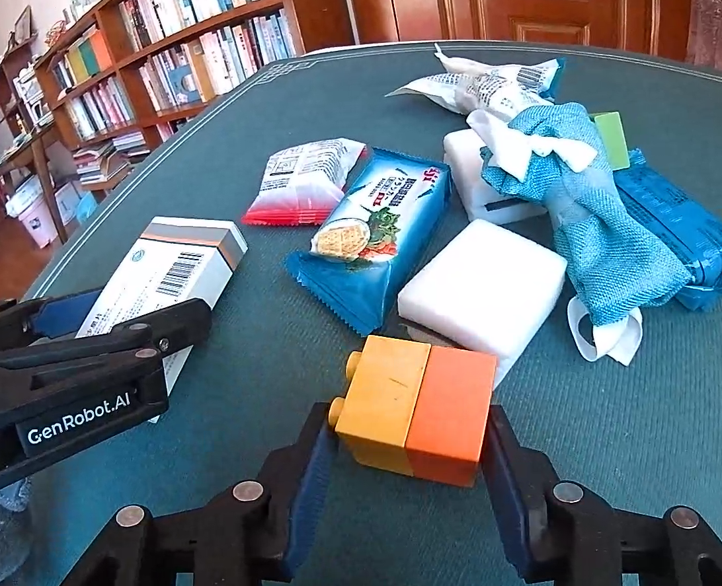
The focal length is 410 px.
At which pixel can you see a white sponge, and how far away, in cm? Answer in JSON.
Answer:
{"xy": [484, 283], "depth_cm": 13.7}

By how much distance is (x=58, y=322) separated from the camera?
161 mm

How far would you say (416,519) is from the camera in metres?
0.115

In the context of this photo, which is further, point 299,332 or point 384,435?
point 299,332

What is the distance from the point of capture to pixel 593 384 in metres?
0.128

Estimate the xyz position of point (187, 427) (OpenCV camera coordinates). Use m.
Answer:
(-0.078, 0.058, 0.161)

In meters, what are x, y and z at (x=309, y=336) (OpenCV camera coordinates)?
(-0.023, 0.019, 0.177)

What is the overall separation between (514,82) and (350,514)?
0.253 meters

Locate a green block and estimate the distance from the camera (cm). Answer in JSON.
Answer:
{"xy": [610, 138], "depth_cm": 15.8}

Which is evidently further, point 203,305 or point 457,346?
point 203,305

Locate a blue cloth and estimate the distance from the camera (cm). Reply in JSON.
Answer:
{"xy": [597, 217], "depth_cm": 13.0}

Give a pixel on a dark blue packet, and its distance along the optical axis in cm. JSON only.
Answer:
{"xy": [683, 230], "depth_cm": 13.3}

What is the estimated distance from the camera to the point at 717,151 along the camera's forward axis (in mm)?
195

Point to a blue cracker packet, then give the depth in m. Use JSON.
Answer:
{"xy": [379, 230], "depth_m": 0.180}

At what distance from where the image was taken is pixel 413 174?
205mm

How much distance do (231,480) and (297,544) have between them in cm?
8.4

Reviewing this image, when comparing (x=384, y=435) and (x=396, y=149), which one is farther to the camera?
(x=396, y=149)

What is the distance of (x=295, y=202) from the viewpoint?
8.78 inches

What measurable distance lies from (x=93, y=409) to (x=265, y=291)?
0.121 m

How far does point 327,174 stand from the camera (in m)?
0.224

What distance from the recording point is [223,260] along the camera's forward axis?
0.187 metres

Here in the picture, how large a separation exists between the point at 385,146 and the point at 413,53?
0.782 feet
